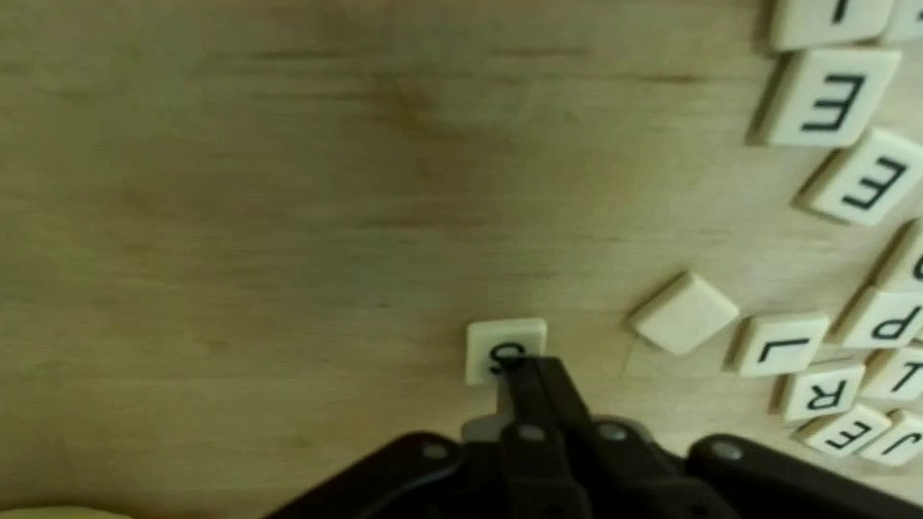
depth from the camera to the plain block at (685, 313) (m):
0.164
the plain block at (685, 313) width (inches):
0.8
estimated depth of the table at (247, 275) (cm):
14.9
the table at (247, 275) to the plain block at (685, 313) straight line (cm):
10.2
